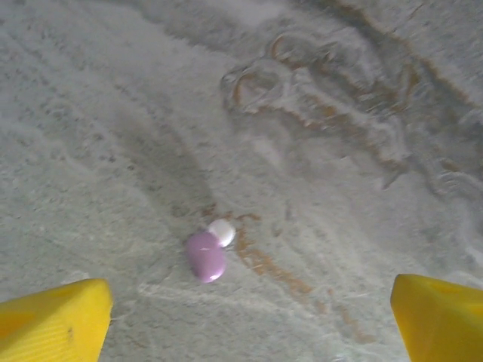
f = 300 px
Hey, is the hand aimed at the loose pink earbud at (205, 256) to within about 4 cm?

Yes.

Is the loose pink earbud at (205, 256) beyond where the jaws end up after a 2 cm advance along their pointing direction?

Yes.

